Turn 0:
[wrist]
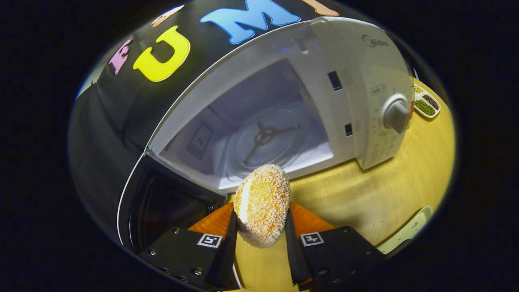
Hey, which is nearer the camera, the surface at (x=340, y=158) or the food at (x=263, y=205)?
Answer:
It's the food at (x=263, y=205).
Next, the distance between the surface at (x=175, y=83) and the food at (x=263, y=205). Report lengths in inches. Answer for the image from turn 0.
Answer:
I'd say 21.9 inches.
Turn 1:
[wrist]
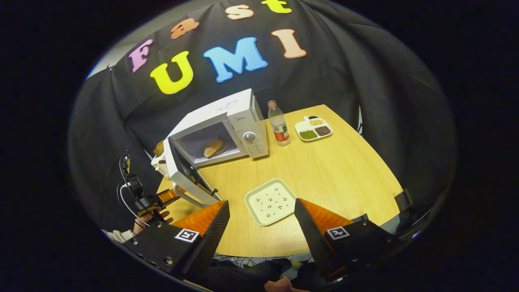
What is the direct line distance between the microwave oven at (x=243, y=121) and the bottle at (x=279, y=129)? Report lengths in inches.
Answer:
Looks like 6.0 inches.
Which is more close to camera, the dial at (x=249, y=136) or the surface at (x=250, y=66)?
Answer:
The dial at (x=249, y=136) is closest.
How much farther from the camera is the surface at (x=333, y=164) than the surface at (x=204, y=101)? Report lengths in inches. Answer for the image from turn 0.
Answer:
Looks like 3.1 inches.
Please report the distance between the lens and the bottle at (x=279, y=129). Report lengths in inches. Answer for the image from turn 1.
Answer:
Maybe 19.4 inches.
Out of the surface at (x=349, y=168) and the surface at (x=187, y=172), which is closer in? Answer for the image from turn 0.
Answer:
Looks like the surface at (x=349, y=168).
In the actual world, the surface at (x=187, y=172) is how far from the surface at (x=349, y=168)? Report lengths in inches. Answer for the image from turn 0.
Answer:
Roughly 12.3 inches.
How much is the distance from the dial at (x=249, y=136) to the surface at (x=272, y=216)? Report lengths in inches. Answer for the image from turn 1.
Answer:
12.1 inches
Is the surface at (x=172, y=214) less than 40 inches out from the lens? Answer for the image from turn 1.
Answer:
yep
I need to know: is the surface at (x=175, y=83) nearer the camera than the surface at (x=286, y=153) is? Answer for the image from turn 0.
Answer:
nope
